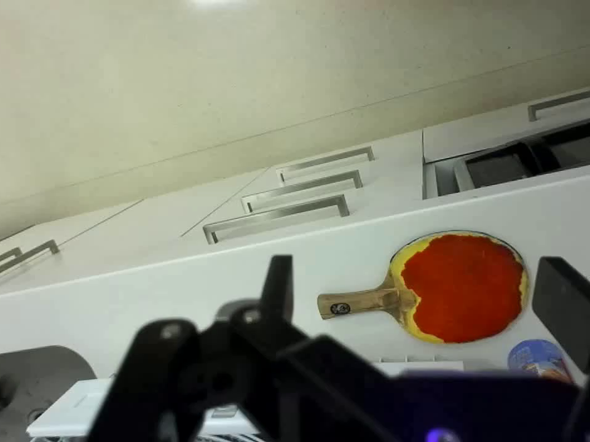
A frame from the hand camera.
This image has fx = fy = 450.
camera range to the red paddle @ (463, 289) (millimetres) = 532
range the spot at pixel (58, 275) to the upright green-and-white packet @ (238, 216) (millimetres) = No upright green-and-white packet visible
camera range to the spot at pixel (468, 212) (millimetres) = 508
